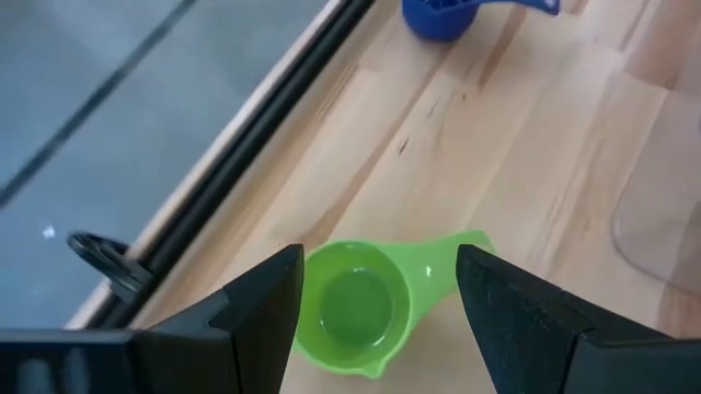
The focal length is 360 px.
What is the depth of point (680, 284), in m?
0.243
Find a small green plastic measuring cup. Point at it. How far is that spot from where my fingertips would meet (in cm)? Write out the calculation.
Where the fingertips would meet: at (385, 262), depth ~ 11.0 cm
Small green plastic measuring cup: at (376, 284), depth ~ 26.1 cm
Ahead = object depth - fingertip depth = 26.1 - 11.0 = 15.1 cm
Right of the fingertips ~ 0.7 cm
Down from the fingertips ~ 4.3 cm
Distance = sqrt(ahead**2 + right**2 + down**2) = sqrt(15.1**2 + 0.7**2 + 4.3**2) = 15.7 cm
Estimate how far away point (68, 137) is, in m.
1.468
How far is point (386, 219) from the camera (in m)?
0.282
